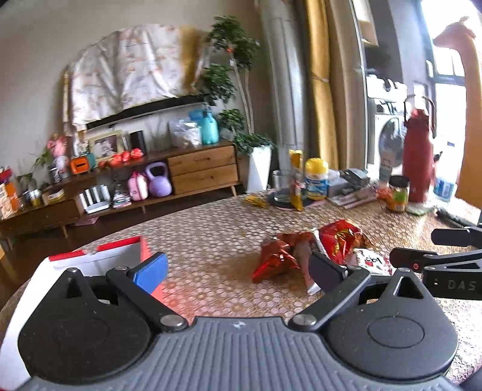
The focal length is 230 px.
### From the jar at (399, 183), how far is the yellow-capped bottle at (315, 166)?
Approximately 0.228 metres.

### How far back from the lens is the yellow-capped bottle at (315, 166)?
Approximately 0.557 metres.

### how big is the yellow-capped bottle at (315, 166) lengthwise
Approximately 0.114 metres.

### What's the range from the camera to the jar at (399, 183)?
Approximately 0.451 metres.

